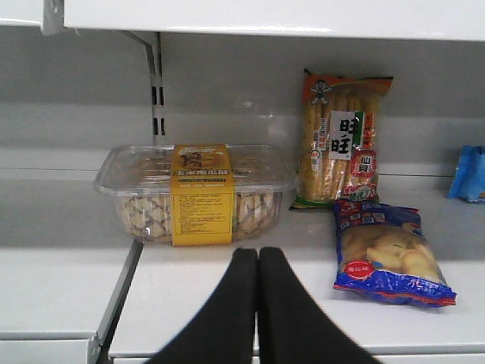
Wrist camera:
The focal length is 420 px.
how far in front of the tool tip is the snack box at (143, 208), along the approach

The snack box at (143, 208) is 36cm ahead.

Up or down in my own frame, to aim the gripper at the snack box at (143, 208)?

You'd move down.

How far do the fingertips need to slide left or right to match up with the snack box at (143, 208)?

Best guess: 13cm to the left.

